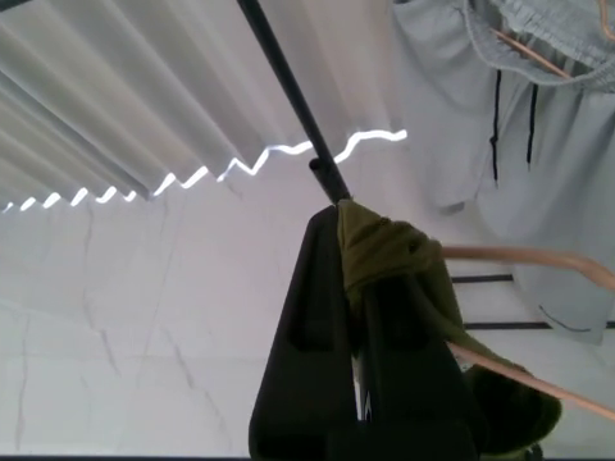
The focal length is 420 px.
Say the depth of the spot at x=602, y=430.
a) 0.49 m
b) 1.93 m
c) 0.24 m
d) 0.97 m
d
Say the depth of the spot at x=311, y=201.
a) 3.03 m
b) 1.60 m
b
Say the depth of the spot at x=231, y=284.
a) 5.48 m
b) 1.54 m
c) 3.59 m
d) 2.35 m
b
